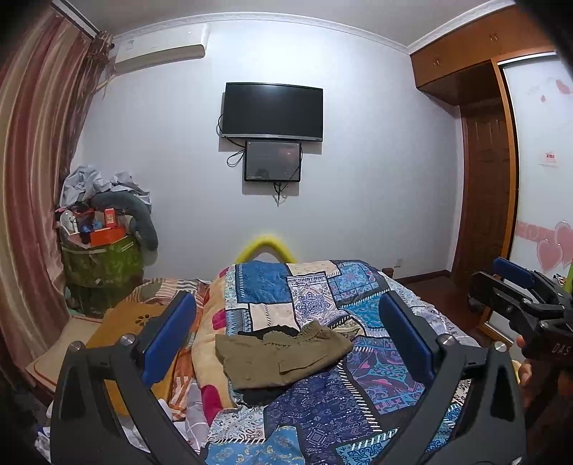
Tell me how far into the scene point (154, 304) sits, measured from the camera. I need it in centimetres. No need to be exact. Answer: 71 centimetres
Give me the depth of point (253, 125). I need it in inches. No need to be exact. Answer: 54 inches
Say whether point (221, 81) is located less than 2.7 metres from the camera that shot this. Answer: yes
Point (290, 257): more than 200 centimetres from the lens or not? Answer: no
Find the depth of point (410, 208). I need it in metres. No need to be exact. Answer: 1.81 metres
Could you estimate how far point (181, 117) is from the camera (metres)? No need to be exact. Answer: 1.32 metres
